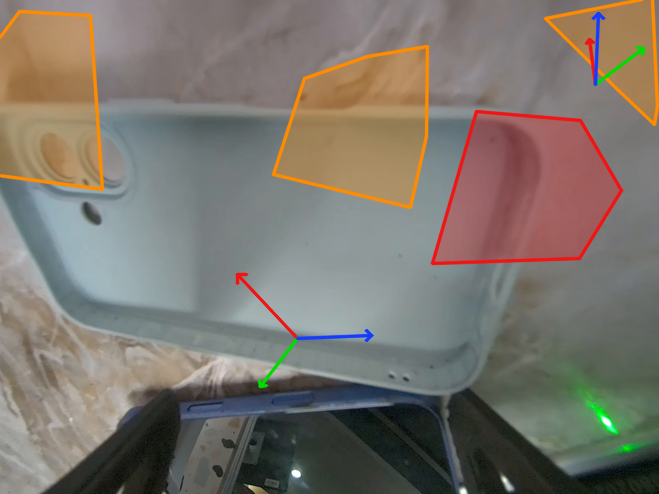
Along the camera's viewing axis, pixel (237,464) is 4 inches out.
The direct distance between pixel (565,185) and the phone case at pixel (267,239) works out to 3 inches.
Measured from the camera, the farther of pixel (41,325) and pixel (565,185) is pixel (41,325).
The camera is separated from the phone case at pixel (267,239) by 3 inches.
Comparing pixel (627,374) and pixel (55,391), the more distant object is pixel (55,391).
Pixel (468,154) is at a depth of 3 inches.
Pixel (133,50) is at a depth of 3 inches.
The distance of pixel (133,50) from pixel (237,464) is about 5 inches.
